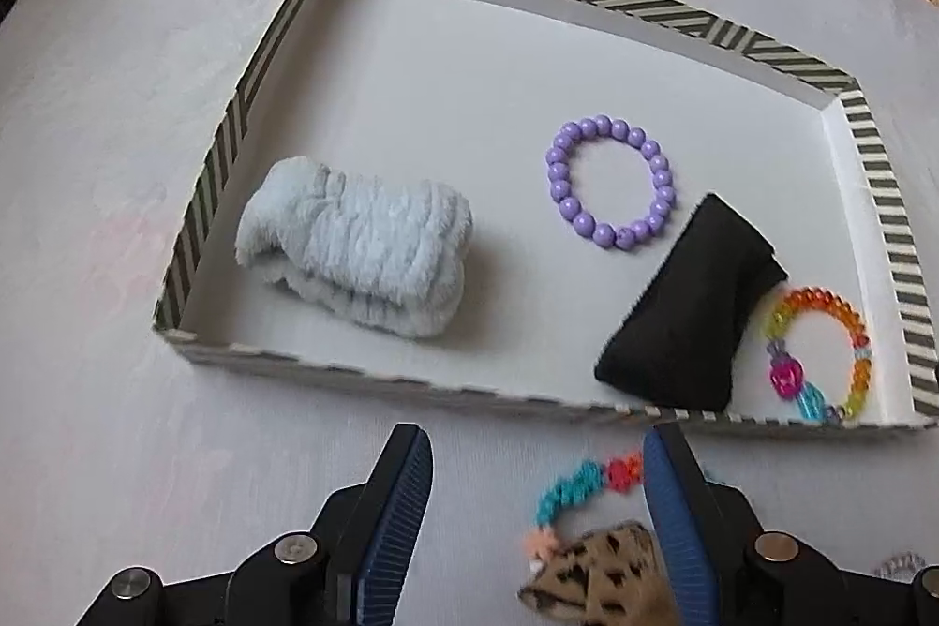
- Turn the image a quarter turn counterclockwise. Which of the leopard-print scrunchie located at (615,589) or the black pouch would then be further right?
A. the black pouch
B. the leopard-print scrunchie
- B. the leopard-print scrunchie
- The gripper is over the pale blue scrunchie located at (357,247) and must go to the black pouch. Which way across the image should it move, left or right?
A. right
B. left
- A. right
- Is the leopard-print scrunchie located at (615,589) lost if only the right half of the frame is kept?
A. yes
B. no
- B. no
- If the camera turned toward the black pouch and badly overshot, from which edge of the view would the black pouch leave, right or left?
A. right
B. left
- B. left
